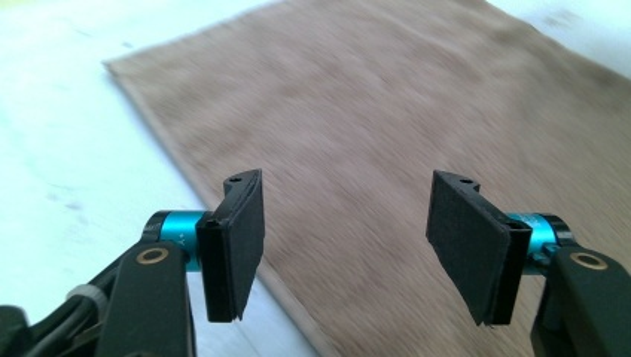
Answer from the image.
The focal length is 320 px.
The straight-line distance between the towel seen at column 372, row 140 and the surface at column 168, row 250 is 16.7 cm.
Measured from the camera, the towel seen at column 372, row 140 is 21.5 cm away.
The distance of the surface at column 42, row 213 from the surface at column 127, row 26 is about 17.4 cm.
Relative to the camera, the surface at column 127, row 26 sits at a depth of 26.2 cm.
By my estimate, the surface at column 332, row 152 is 20.6 cm from the camera.
The camera sees the surface at column 168, row 250 at a depth of 6.9 cm.
The estimated depth of the surface at column 42, row 213 from the camera is 16.4 cm.
